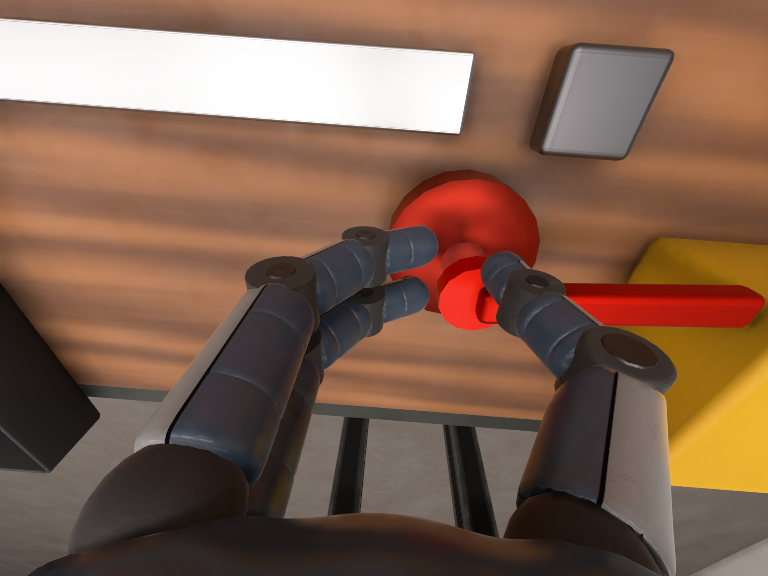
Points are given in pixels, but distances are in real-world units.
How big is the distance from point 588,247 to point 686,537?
383.3cm

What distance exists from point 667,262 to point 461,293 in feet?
0.448

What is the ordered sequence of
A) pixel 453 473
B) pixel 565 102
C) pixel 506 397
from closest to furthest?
pixel 565 102 < pixel 506 397 < pixel 453 473

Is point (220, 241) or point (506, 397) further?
point (506, 397)

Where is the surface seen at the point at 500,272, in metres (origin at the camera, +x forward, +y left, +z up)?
(0.114, -0.044, 0.006)

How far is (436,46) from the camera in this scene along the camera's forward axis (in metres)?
0.144

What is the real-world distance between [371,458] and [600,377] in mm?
2224

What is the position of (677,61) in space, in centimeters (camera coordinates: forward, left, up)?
(14.4, -13.9, 10.8)

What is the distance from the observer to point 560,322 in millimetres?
87

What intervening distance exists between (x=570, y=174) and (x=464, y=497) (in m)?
0.899

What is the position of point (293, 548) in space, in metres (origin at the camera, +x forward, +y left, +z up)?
(0.030, 0.009, -0.026)

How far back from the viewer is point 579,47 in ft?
0.418

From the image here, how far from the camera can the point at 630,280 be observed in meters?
0.203

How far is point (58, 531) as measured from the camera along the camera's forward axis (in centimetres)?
305.3

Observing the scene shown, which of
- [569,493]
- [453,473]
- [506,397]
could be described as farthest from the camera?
[453,473]

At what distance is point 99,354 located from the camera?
0.277m

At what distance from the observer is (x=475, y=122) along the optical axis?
16.1cm

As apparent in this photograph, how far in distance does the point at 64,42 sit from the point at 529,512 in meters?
0.249

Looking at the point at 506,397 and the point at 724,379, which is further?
the point at 506,397

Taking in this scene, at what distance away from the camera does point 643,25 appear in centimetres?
13.7

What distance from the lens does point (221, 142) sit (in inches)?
6.79

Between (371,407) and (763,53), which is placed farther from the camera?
(371,407)

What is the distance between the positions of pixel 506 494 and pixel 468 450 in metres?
1.735
